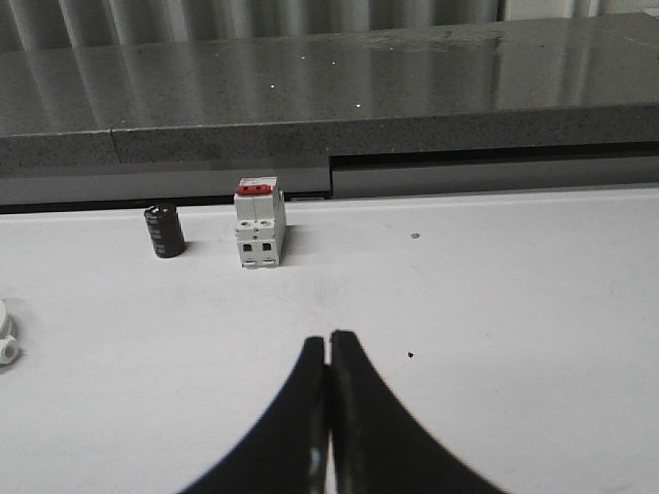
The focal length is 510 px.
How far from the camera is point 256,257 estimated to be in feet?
1.53

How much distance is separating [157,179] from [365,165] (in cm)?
23.8

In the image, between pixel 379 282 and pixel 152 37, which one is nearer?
pixel 379 282

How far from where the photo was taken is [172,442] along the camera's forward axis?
1.016 feet

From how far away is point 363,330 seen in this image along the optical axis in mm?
387

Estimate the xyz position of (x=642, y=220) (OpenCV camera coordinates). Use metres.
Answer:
(0.311, -0.014, 0.503)

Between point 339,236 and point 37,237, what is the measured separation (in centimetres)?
32.1

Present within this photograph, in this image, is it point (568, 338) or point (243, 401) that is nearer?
point (243, 401)

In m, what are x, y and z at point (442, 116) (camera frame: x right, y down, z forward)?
(0.119, -0.121, 0.520)

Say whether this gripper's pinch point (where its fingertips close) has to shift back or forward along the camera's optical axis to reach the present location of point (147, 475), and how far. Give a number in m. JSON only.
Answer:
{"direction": "forward", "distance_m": 0.174}

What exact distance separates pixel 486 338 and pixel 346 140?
0.856ft

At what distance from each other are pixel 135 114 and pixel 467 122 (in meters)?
0.37

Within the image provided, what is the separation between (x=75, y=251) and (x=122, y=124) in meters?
0.15

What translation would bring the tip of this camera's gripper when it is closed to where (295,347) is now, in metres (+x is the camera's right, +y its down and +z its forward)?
(-0.026, 0.051, 0.259)

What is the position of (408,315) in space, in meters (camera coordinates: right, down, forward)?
(0.065, 0.063, 0.399)

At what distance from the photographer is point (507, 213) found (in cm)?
53.3

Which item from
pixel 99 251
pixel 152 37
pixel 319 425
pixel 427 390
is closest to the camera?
pixel 319 425

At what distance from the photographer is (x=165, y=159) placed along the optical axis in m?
0.56

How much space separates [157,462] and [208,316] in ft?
0.44

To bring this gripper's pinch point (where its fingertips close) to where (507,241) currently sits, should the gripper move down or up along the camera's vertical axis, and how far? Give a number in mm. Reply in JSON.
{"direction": "up", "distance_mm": 26}

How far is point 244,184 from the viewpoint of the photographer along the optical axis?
18.27 inches

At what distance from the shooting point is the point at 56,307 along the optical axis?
0.43 meters

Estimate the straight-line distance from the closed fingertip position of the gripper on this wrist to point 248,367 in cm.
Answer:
25.8

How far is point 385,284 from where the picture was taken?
437 mm

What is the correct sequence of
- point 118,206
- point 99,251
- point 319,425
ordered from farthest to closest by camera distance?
point 118,206 → point 99,251 → point 319,425

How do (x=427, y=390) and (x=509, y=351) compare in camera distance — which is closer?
(x=427, y=390)

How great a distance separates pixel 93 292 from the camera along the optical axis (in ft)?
1.48
